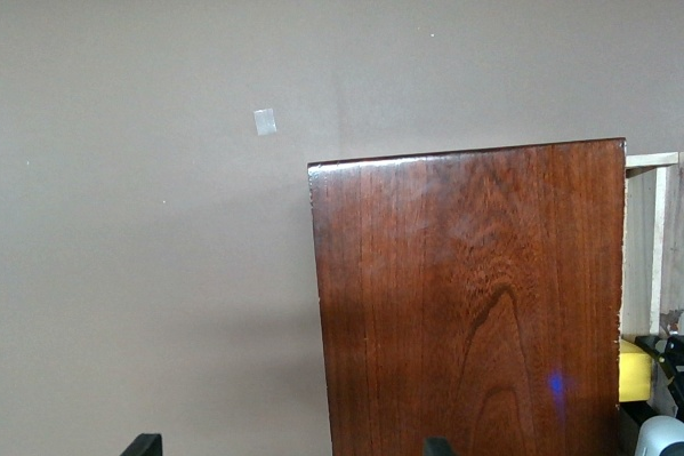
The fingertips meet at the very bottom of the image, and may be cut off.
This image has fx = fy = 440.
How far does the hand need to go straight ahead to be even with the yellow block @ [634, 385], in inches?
9.3
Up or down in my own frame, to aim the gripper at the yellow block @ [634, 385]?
down
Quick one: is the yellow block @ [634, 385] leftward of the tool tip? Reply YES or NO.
NO.
